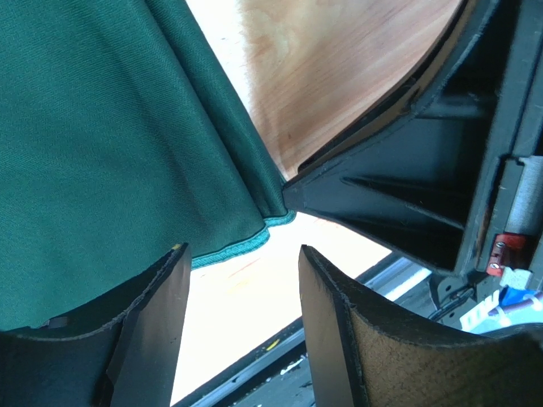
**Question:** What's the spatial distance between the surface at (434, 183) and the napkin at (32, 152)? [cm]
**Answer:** Approximately 15.1 cm.

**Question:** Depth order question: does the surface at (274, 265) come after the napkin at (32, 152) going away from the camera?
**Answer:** Yep.

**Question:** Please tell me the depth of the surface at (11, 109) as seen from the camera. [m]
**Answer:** About 0.127 m from the camera.

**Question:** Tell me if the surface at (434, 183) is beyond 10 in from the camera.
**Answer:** Nope.

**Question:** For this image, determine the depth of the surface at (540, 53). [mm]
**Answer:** Depth: 86 mm.

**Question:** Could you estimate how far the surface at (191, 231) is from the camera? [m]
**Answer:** It's about 0.180 m away.

